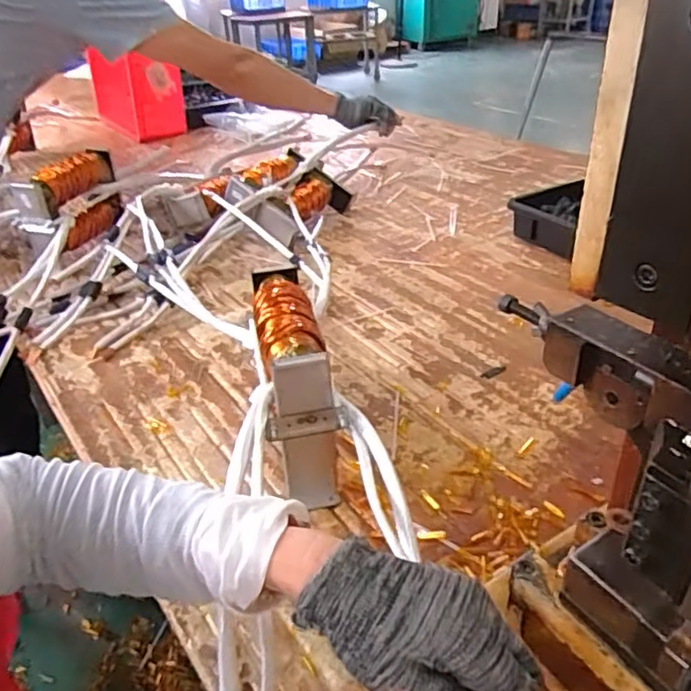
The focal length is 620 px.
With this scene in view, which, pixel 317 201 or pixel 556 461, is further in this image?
pixel 317 201

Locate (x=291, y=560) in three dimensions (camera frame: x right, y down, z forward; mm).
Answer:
(-29, 115, 328)

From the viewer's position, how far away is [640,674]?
0.343 metres

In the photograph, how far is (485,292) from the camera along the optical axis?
0.898 meters

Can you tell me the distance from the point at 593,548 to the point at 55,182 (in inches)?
35.84

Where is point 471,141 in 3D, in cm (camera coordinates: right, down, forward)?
(31.7, -51.3, 154.9)

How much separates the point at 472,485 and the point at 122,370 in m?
0.453

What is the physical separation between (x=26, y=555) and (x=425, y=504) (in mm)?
329

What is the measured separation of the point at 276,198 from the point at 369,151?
432 mm

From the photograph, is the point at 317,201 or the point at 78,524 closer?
the point at 78,524

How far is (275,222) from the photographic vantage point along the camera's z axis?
1.007 m

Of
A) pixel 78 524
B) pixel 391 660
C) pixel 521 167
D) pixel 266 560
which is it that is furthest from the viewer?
pixel 521 167

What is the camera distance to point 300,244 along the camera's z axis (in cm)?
101.3

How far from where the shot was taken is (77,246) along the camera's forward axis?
3.392ft

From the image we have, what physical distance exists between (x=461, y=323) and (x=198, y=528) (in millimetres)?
553

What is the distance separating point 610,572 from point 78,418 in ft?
1.871

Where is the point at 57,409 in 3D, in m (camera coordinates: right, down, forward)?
(-0.337, 0.075, 0.723)

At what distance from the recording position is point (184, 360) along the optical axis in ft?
2.564

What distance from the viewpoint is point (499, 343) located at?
78.7cm

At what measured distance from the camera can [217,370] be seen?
763mm

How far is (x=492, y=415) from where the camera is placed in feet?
2.197

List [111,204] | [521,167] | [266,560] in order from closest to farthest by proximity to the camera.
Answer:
[266,560] < [111,204] < [521,167]

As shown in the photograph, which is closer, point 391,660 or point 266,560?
point 391,660
